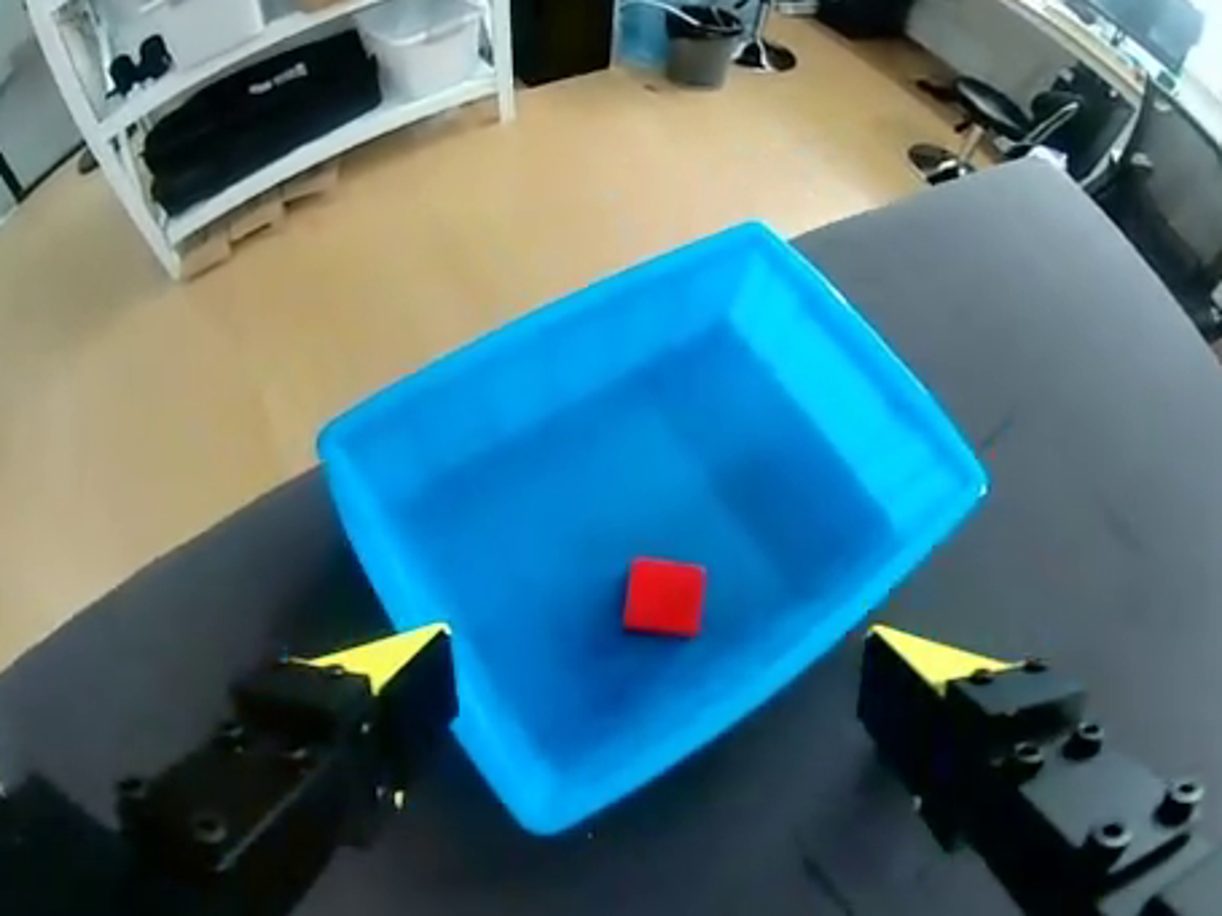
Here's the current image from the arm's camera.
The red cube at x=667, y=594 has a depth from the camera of 21.7 cm.
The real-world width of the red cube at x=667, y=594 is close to 3.2 cm.
